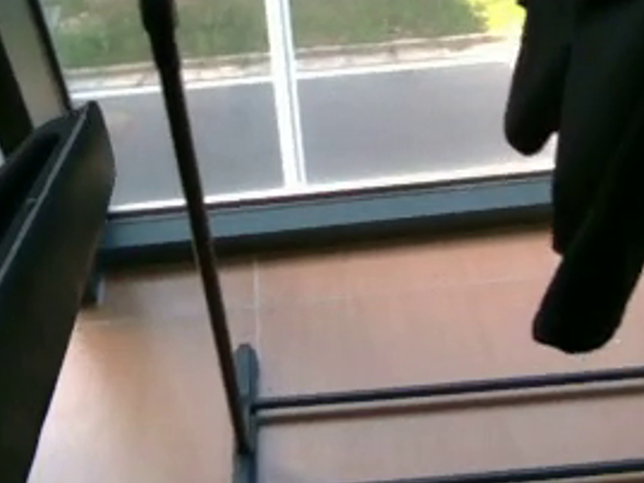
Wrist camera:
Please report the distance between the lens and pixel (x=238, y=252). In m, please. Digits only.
1.253
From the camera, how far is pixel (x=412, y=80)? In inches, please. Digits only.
48.8
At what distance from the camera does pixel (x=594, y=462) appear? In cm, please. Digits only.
97.7
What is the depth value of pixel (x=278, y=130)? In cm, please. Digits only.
128.2
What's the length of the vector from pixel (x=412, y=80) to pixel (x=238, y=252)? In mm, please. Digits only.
392
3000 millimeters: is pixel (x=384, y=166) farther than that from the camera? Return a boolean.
False
